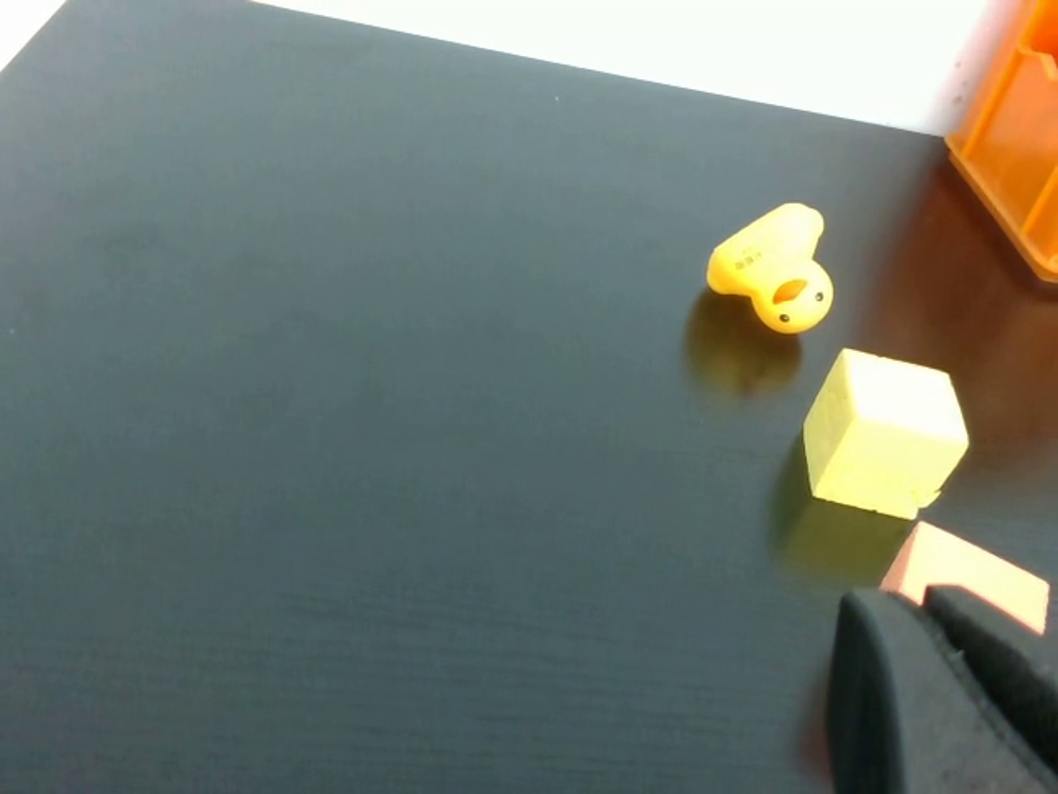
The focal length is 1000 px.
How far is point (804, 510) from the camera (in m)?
0.317
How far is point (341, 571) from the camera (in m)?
0.264
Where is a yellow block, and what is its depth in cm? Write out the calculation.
Pixel: (886, 439)
Edge pixels: (807, 417), (962, 454)
Span in pixels = sqrt((962 - 807)^2 + (454 - 417)^2) = 159 px
True span: about 5.2 cm
Distance = focal length * true span / span in pixels = 1000 * 5.2 / 159 = 32.7 cm
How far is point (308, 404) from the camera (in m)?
0.309
